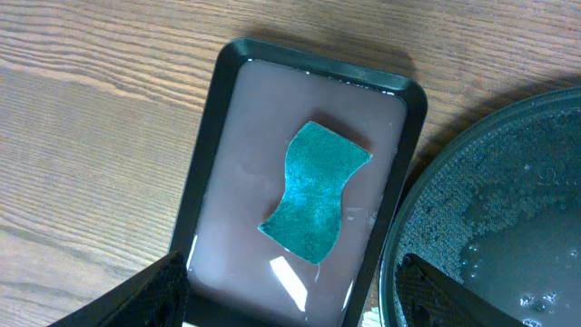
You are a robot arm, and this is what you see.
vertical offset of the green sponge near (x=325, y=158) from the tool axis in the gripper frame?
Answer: down by 4.1 cm
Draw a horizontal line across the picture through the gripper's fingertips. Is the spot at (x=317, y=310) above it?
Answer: nope
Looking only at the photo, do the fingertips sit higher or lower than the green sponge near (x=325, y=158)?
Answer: lower
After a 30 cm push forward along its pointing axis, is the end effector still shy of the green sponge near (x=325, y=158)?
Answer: nope
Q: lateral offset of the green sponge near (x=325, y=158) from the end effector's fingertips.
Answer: right by 3.0 cm
